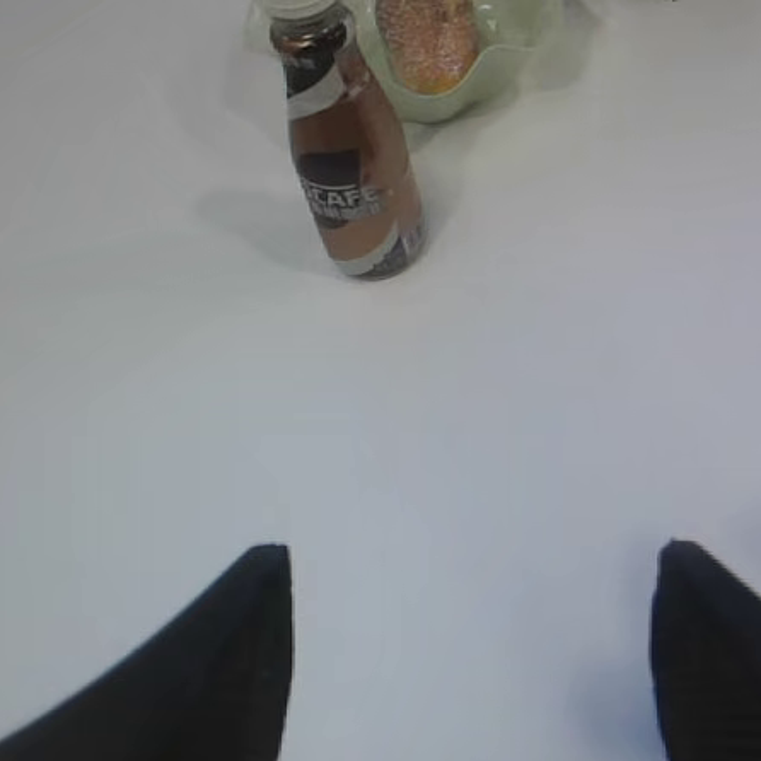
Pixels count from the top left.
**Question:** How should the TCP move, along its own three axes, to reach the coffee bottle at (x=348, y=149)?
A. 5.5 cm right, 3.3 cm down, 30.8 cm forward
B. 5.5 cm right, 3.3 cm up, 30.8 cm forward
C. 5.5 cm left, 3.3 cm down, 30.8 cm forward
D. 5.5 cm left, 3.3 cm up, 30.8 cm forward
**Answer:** D

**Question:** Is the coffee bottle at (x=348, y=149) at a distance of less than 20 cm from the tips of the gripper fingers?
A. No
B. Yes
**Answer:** A

